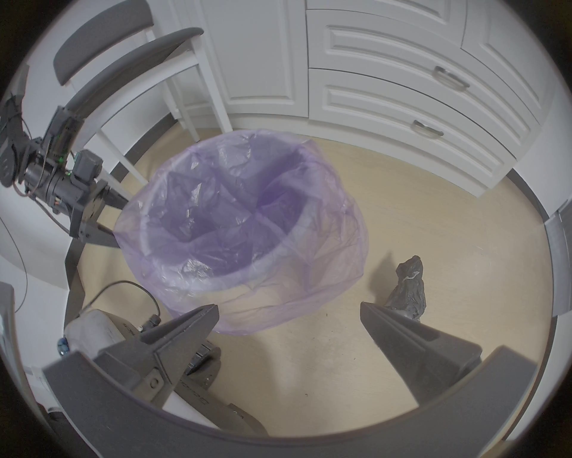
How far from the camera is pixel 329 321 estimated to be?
29.2 cm

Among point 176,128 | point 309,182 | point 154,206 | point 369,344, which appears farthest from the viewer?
point 176,128

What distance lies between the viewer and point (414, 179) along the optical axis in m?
0.432

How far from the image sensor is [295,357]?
0.865 feet

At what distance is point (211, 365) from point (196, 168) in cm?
34.5

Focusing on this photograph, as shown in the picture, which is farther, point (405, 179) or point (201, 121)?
point (201, 121)

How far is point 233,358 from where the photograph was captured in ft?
0.893

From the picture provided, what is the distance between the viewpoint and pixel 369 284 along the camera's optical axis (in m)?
0.316

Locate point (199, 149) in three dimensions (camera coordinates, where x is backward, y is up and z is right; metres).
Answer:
(-0.201, 0.122, -0.132)

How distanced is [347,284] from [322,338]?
0.128m

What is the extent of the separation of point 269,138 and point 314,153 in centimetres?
7.2

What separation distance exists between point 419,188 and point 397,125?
219mm

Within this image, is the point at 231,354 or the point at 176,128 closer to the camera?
the point at 231,354

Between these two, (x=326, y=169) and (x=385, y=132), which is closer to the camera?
(x=326, y=169)

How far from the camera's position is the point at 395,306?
8.44 inches

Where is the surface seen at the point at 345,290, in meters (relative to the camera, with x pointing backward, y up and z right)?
(-0.315, -0.133, 0.133)

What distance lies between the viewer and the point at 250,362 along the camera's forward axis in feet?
0.875

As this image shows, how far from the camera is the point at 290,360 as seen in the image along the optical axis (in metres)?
0.261

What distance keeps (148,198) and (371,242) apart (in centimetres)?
45.7

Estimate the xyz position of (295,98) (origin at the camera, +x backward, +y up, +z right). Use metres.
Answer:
(-0.428, 0.446, 0.036)

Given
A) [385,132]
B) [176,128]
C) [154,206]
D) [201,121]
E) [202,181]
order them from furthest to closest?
1. [176,128]
2. [201,121]
3. [385,132]
4. [202,181]
5. [154,206]

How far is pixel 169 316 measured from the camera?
317mm
